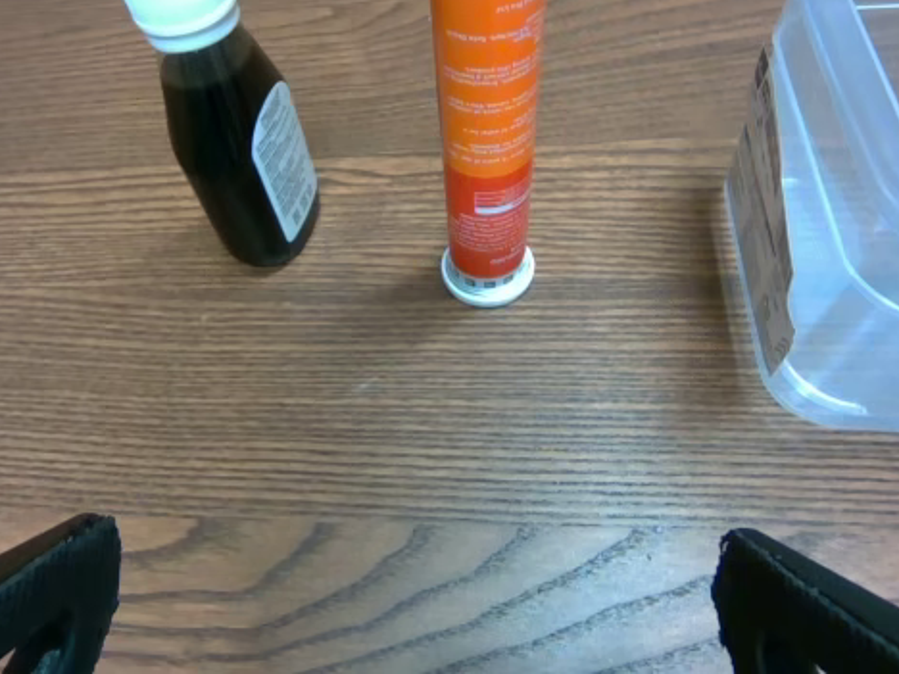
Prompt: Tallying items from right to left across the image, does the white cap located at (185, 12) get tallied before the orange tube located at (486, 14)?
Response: No.

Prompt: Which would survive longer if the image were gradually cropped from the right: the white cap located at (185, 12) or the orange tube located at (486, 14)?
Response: The white cap.

